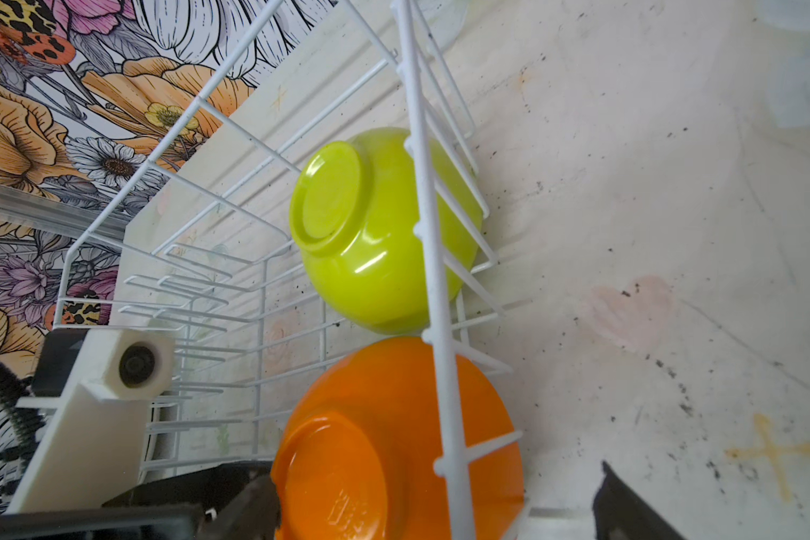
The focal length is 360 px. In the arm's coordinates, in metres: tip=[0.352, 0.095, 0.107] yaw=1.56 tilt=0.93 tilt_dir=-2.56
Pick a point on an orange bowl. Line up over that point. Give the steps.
Orange bowl: at (362, 536)
Spot straight below the gripper: (554, 449)
Error right in the image ≈ -0.030 m
Error up in the image ≈ -0.015 m
Image right, in the arm's axes = (cos(yaw), sin(yaw)) = (cos(1.56), sin(1.56)) = (0.011, 1.000)
Image up, in the arm's axes = (-sin(yaw), cos(yaw)) = (-1.000, 0.011)
Move = error right · image right + error up · image up = -0.030 · (0.011, 1.000) + (-0.015) · (-1.000, 0.011) = (0.015, -0.030) m
Target = tip + move = (0.352, 0.095) + (0.015, -0.030) = (0.367, 0.065) m
Distance to move = √(0.015² + (-0.030)²) = 0.034 m
Lined up to begin with (within 0.02 m)? 0.034 ≥ 0.02, so no
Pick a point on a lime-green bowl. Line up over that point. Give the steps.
Lime-green bowl: at (355, 216)
Spot straight below the gripper: (554, 449)
Error right in the image ≈ -0.052 m
Error up in the image ≈ 0.096 m
Image right, in the arm's axes = (cos(yaw), sin(yaw)) = (cos(1.56), sin(1.56)) = (0.011, 1.000)
Image up, in the arm's axes = (-sin(yaw), cos(yaw)) = (-1.000, 0.011)
Move = error right · image right + error up · image up = -0.052 · (0.011, 1.000) + 0.096 · (-1.000, 0.011) = (-0.097, -0.051) m
Target = tip + move = (0.352, 0.095) + (-0.097, -0.051) = (0.255, 0.044) m
Distance to move = √((-0.097)² + (-0.051)²) = 0.110 m
Lined up to begin with (within 0.02 m)? 0.110 ≥ 0.02, so no
